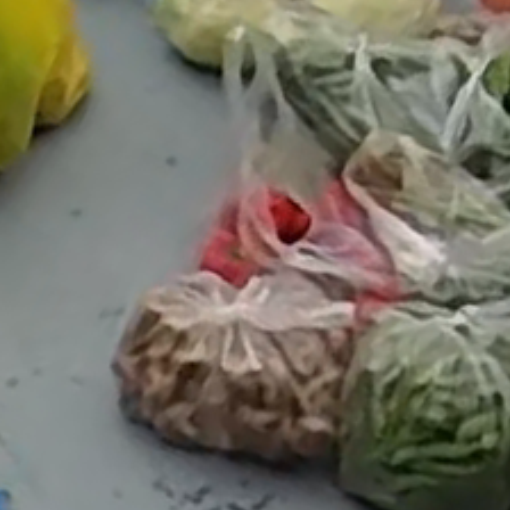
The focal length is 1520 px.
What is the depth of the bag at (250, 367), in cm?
166.1
